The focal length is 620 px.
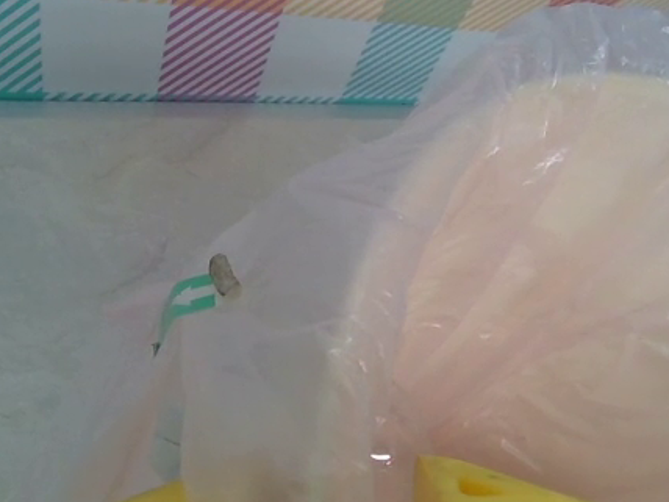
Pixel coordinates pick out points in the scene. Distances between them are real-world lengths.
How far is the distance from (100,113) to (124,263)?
137mm

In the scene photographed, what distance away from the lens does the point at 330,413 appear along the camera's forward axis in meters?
0.075

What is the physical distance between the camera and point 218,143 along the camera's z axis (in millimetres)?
494

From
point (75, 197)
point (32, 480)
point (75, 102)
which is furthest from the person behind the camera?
point (75, 102)

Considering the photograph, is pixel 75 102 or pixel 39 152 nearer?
pixel 39 152

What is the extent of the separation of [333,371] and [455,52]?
56.9 cm

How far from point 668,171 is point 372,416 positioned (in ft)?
0.501

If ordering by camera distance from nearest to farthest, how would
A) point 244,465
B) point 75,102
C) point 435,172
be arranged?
point 244,465 < point 435,172 < point 75,102

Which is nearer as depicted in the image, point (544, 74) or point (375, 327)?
point (375, 327)

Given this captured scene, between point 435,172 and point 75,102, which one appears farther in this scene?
point 75,102

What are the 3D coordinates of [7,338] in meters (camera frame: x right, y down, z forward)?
(-0.192, 0.051, 0.358)

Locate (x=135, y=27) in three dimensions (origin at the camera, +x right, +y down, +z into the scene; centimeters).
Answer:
(-14.7, -16.4, 45.2)

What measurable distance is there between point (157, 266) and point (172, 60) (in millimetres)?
177

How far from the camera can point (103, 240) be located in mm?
414

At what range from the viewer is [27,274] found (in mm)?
382

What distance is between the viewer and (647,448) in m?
0.243

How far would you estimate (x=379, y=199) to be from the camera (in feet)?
0.314

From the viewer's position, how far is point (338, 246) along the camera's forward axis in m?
0.091

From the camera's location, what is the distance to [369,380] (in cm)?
7.9

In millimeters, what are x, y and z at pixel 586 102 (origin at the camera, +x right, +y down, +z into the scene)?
(63, -37, 153)

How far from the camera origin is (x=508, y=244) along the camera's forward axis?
18.9 cm

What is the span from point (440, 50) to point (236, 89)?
197mm

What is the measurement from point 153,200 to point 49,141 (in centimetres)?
8.6
